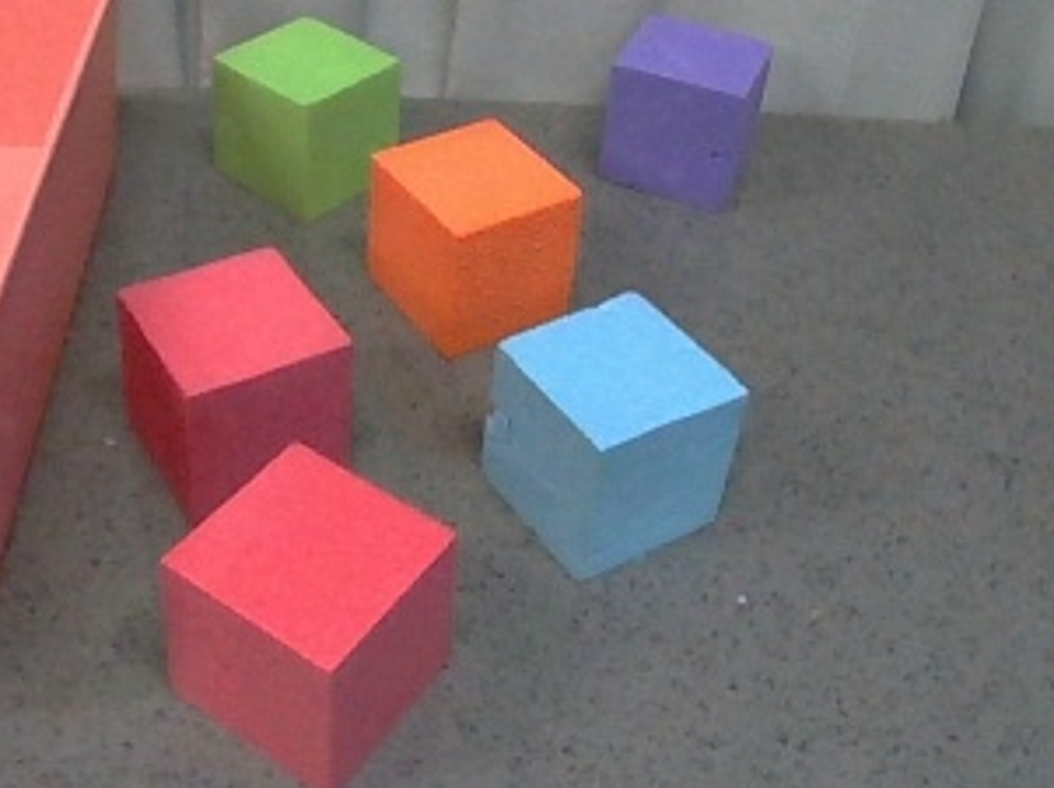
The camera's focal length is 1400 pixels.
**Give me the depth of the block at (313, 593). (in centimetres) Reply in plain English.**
The block at (313, 593) has a depth from the camera of 37.2 centimetres.

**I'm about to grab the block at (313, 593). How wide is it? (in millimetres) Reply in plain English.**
The real width of the block at (313, 593) is roughly 82 millimetres.

